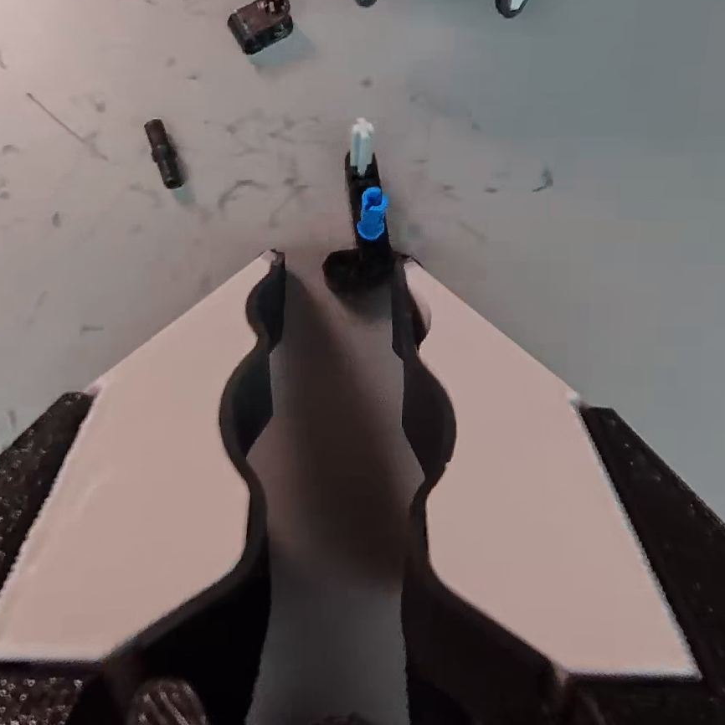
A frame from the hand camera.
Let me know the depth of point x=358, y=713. 139 mm
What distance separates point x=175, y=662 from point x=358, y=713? 84 mm
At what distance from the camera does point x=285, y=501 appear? 145 mm
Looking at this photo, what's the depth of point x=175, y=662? 67 mm
